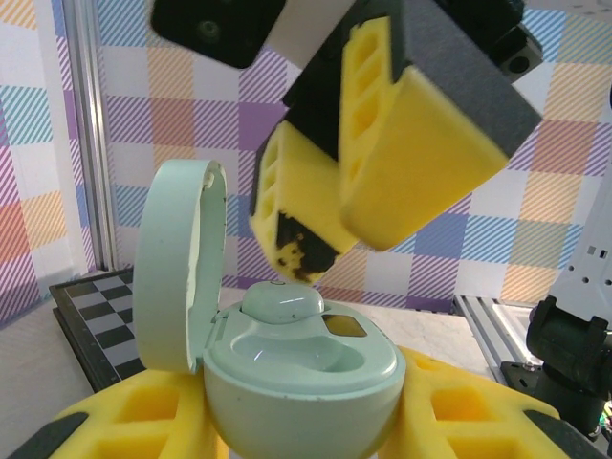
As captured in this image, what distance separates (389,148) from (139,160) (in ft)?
2.522

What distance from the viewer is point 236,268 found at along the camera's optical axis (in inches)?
31.33

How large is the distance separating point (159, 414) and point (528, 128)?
105 millimetres

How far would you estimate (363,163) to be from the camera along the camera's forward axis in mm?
84

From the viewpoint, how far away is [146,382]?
0.069m

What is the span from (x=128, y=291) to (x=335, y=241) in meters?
0.553

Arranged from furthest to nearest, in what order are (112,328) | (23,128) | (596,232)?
(23,128), (112,328), (596,232)

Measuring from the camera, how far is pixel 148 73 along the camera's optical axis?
70.2 cm

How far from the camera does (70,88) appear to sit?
69.1 centimetres

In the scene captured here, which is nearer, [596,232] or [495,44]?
[495,44]

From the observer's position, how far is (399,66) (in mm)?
81

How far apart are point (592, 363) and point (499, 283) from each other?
37.9cm

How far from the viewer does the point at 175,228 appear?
0.057 m

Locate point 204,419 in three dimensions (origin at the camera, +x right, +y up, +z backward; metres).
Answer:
(-0.016, -0.032, -0.062)

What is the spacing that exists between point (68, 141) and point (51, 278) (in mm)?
259

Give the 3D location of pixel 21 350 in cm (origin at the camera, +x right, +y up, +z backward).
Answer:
(-38.1, -16.4, -50.8)

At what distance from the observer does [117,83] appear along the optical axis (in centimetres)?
71.6

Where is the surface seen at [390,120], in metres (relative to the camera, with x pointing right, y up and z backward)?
(0.019, 0.023, -0.080)

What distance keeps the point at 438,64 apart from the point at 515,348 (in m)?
0.614

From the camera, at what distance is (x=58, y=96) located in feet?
2.190

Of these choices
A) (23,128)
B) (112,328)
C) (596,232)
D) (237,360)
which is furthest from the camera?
(23,128)

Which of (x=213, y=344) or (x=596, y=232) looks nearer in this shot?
(x=213, y=344)

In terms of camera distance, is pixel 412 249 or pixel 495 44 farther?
pixel 412 249
